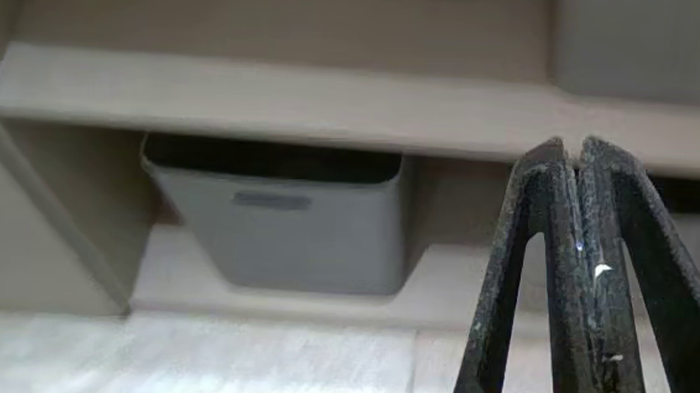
What's the length of the vector from the spot at pixel (139, 214) to the spot at pixel (230, 252) in meters? Just the number.
0.158
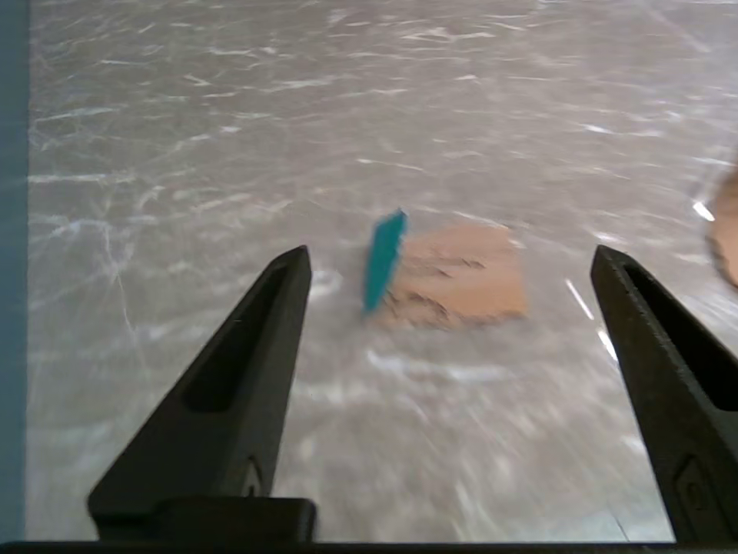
What's the length of the vector from the spot at pixel (584, 233) to the spot at pixel (460, 499) in meters? Just the number.
0.174
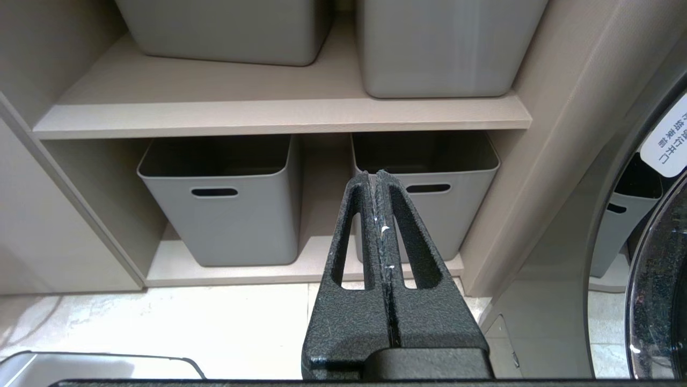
What's the length of the vector from the spot at pixel (16, 202) to the spot at pixel (591, 74) in meters? Just the number.
0.844
